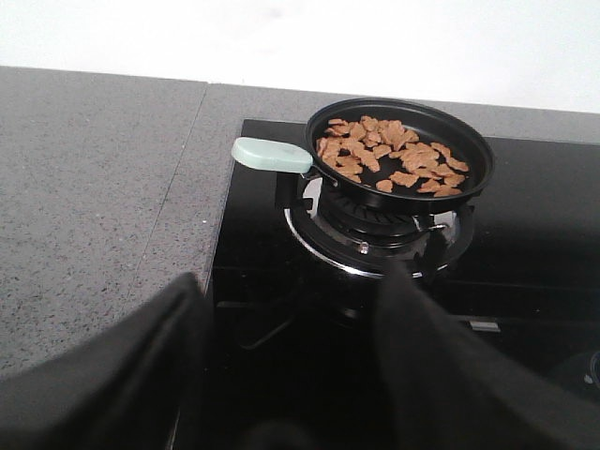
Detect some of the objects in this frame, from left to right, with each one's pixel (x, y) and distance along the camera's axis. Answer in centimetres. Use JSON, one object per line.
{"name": "black gas stove", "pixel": [298, 267], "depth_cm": 39.4}
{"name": "brown meat piece", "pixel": [351, 144], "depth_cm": 42.1}
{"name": "brown meat piece", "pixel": [351, 159], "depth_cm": 40.8}
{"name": "brown meat piece", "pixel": [354, 169], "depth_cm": 39.5}
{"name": "brown meat piece", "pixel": [357, 132], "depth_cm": 44.2}
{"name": "brown meat piece", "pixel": [367, 158], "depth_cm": 40.5}
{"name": "brown meat piece", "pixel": [370, 124], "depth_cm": 45.0}
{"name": "brown meat piece", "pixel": [381, 150], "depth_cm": 42.3}
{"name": "brown meat piece", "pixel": [385, 185], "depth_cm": 37.9}
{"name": "brown meat piece", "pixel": [406, 180], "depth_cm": 39.1}
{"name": "brown meat piece", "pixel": [423, 172], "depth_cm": 40.1}
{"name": "brown meat piece", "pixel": [431, 185], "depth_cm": 39.0}
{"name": "brown meat piece", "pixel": [442, 170], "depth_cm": 40.7}
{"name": "brown meat piece", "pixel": [442, 149], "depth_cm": 43.8}
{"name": "brown meat piece", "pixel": [444, 190], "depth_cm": 38.5}
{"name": "brown meat piece", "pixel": [452, 181], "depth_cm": 39.9}
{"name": "brown meat piece", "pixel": [461, 166], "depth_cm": 41.8}
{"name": "black frying pan", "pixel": [467, 144], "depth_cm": 42.8}

